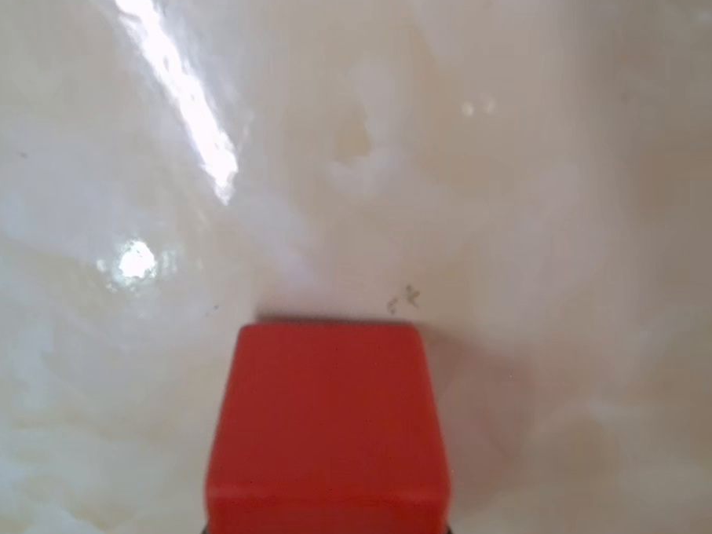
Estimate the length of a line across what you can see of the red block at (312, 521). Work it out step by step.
Real size ≈ 2.8 cm
Edges: (208, 521), (445, 521)
Apparent size = 445 − 208 = 237 px
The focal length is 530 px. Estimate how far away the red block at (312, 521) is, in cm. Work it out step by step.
Distance = focal length × real size / apparent size = 530 × 2.8 / 237 = 6.3 cm
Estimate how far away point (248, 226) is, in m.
0.08
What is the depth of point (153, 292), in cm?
9.0
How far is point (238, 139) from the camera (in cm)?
7.6
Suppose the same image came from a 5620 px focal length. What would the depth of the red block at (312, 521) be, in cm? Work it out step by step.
Distance = focal length × real size / apparent size = 5620 × 2.8 / 237 = 66.4 cm
